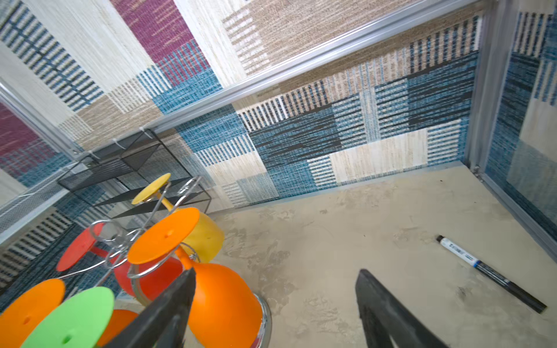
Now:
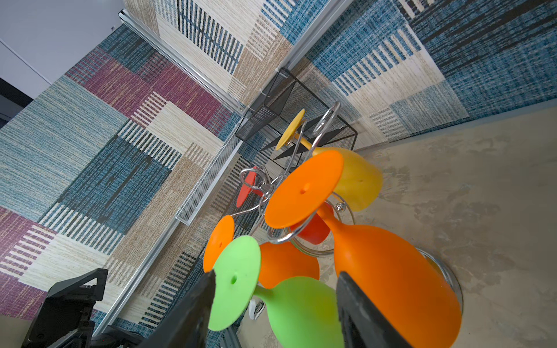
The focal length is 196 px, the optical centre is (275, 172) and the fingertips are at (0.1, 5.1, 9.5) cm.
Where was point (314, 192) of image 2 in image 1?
[176, 236]
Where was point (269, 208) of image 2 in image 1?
[134, 248]
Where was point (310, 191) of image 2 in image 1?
[173, 236]
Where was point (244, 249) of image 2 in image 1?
[88, 302]
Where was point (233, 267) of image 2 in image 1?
[66, 327]
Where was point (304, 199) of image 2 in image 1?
[167, 241]
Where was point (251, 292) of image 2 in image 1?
[93, 343]
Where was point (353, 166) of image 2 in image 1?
[204, 226]
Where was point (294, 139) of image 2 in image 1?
[155, 197]
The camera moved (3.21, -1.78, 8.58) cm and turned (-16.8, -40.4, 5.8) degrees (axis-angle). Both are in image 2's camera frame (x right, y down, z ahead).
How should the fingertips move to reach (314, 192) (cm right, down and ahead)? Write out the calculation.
Match in image 1: (176, 236)
Lens distortion: small, but non-square pixels can throw off triangulation
Depth ≈ 14.1 cm
Right of the camera = (x − centre x) × depth ÷ focal length = (314 − 275) × 14.1 ÷ 196 = 2.8 cm
Down from the camera = (y − centre y) × depth ÷ focal length = (192 − 172) × 14.1 ÷ 196 = 1.4 cm
Offset = (right, down, depth) − fingertips = (2.8, 1.4, 14.1) − (0.1, 5.1, 9.5) = (2.7, -3.7, 4.6) cm
Between the fingers? no
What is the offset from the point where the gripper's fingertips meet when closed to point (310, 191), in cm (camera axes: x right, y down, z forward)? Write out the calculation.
Match in image 1: (173, 236)
Lens distortion: small, but non-square pixels can throw off triangulation
Depth ≈ 14.6 cm
Right of the camera = (x − centre x) × depth ÷ focal length = (310 − 275) × 14.6 ÷ 196 = 2.6 cm
Down from the camera = (y − centre y) × depth ÷ focal length = (191 − 172) × 14.6 ÷ 196 = 1.4 cm
Offset = (right, down, depth) − fingertips = (2.6, 1.4, 14.6) − (0.1, 5.1, 9.5) = (2.5, -3.7, 5.1) cm
Between the fingers? no
